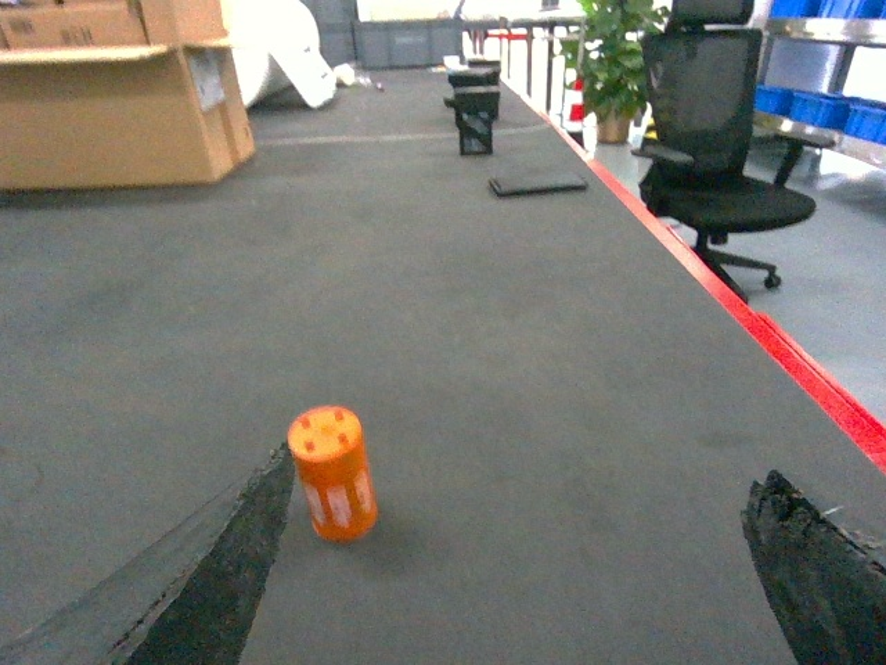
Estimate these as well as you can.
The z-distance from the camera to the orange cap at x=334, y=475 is 33.4 cm.
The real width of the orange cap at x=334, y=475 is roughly 4.1 cm.
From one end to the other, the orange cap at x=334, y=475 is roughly 9.2 cm.
